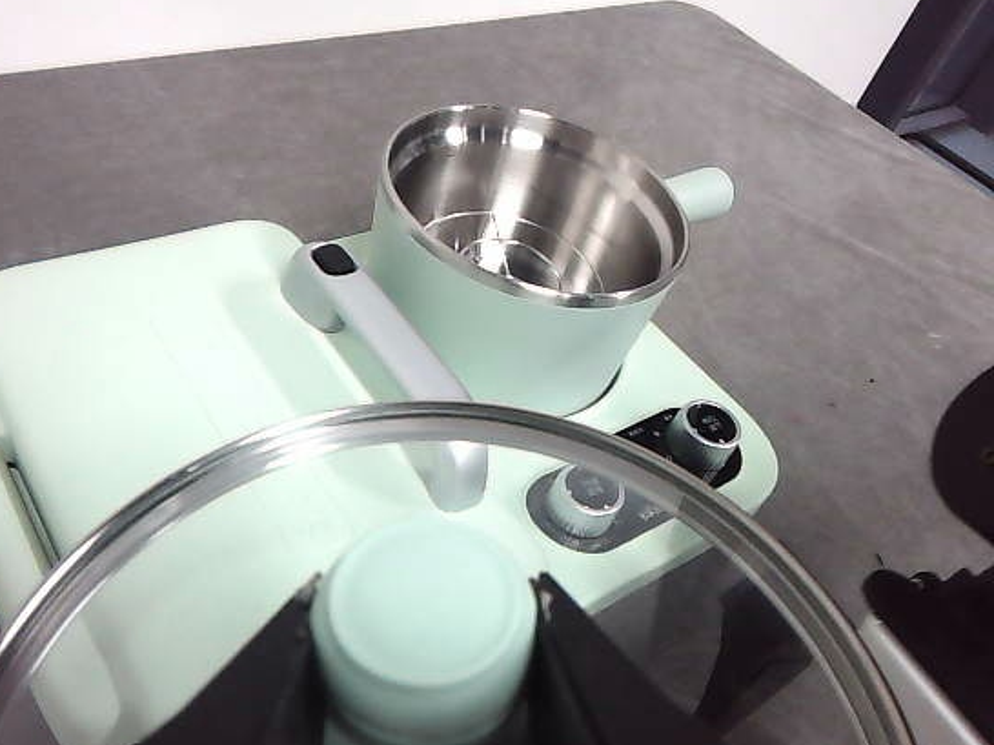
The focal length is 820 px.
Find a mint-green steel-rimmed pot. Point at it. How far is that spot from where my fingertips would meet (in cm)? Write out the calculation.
Where the fingertips would meet: at (431, 608), depth ≈ 12.3 cm
Mint-green steel-rimmed pot: at (530, 243), depth ≈ 47.5 cm
Forward = object depth - fingertip depth = 47.5 - 12.3 = 35.2 cm
Right of the fingertips ≈ 5.9 cm
Down from the fingertips ≈ -12.5 cm
Distance = √(forward² + right² + down²) = √(35.2² + 5.9² + (-12.5)²) = 37.8 cm
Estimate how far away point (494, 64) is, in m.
0.801
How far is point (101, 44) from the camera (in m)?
0.659
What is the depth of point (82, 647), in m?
0.282
